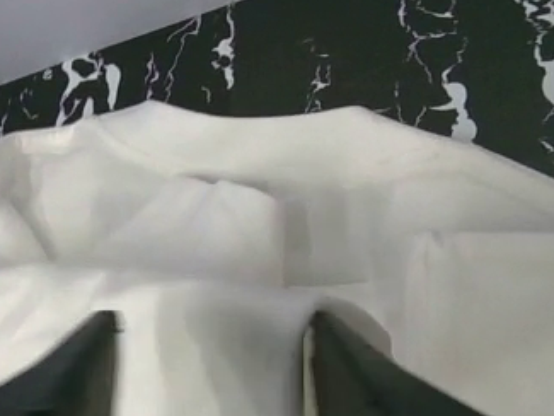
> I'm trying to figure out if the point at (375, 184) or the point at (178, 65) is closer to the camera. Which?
The point at (375, 184).
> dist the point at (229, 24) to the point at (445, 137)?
About 120 millimeters.
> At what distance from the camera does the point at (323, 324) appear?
About 141 millimeters.
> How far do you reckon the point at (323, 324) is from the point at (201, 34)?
About 210 millimeters.
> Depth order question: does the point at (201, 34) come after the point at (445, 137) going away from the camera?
Yes.
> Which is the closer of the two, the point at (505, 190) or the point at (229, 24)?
The point at (505, 190).
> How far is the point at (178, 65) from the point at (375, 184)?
About 121 millimeters.
